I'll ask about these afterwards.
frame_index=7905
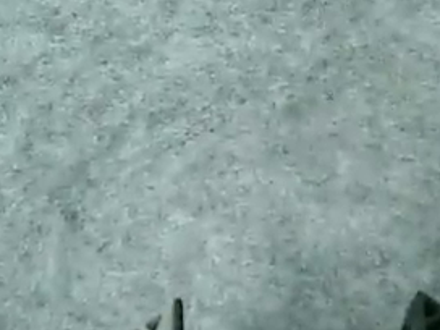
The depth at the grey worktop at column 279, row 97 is 20 cm.
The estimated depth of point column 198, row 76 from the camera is 21 cm.
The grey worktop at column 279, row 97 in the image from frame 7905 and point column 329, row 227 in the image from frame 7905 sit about 4 cm from each other.
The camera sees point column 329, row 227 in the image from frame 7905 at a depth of 18 cm.
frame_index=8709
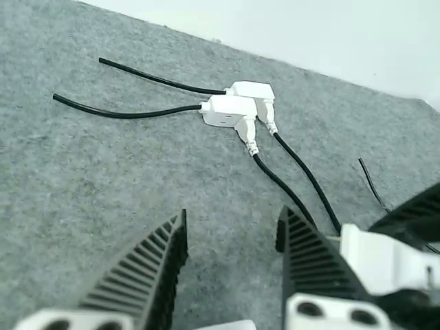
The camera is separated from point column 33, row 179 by 20 cm.
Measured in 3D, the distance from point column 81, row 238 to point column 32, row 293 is 4 cm.
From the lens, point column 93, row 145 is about 23 cm away.
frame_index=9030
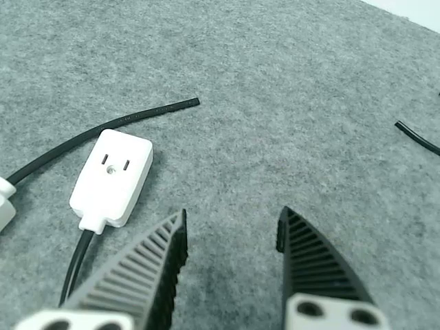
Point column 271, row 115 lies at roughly 23 cm from the camera.
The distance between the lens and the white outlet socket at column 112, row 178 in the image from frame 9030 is 16 cm.
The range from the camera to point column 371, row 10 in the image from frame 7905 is 21 cm.
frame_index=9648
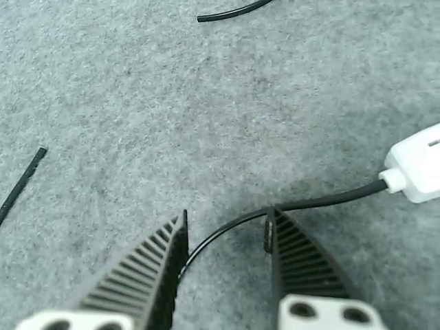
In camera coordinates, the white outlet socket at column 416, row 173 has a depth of 14 cm.
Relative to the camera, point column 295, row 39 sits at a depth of 22 cm.
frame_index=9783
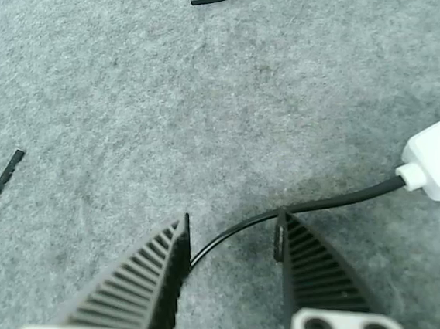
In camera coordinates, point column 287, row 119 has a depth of 19 cm.
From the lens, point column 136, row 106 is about 22 cm away.
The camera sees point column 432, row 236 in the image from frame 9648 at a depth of 15 cm.
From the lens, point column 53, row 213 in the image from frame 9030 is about 16 cm away.
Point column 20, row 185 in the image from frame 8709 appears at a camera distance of 19 cm.
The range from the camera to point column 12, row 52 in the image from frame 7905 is 22 cm.
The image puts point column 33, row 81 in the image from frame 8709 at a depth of 25 cm.
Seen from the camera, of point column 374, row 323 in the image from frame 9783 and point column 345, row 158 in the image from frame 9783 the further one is point column 345, row 158 in the image from frame 9783.
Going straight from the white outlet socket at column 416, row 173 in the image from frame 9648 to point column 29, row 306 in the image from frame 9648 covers 22 cm.
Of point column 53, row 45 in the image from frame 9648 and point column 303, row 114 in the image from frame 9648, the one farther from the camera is point column 53, row 45 in the image from frame 9648.
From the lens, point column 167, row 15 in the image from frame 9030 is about 26 cm away.
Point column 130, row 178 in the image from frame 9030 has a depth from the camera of 16 cm.
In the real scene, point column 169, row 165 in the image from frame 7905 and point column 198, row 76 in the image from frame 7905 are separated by 3 cm, point to point.
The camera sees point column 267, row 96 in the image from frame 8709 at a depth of 34 cm.
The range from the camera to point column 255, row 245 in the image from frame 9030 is 17 cm.
